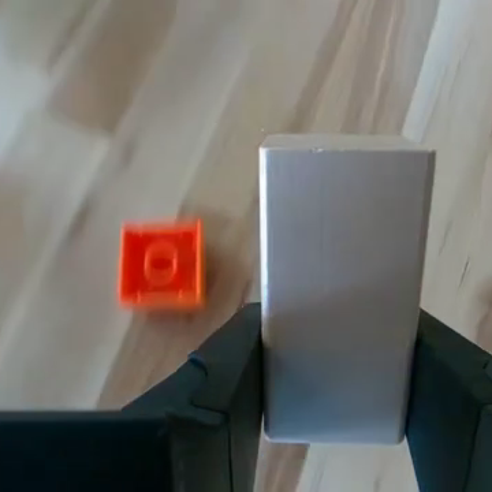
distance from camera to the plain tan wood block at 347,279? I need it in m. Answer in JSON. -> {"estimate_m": 0.081}
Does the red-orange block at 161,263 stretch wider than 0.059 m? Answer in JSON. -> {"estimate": false}
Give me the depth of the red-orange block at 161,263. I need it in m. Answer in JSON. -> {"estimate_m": 0.180}
